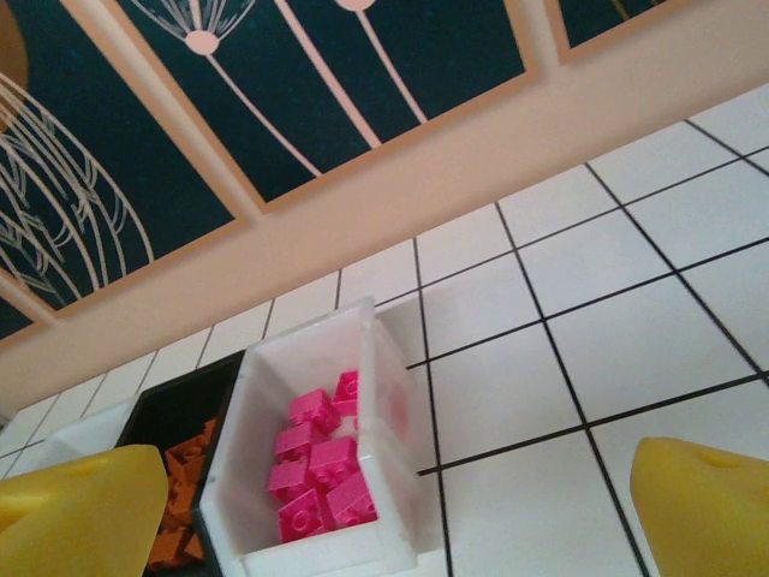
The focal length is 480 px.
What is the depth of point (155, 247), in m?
0.577
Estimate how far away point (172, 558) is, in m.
0.333
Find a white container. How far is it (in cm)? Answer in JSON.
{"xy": [303, 360], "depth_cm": 39.4}
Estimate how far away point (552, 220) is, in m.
0.457
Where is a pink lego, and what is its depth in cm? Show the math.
Position in the image: (305, 517)
Edges: (279, 521), (328, 508)
Size in pixels = √((328 − 279)² + (521 − 508)²) = 51 px
Physical size ≈ 3.6 cm
Distance from the camera = focal length × physical size ÷ size in pixels = 480 × 3.6 ÷ 51 = 33.9 cm
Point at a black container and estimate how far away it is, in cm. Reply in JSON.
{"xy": [172, 411], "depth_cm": 43.3}
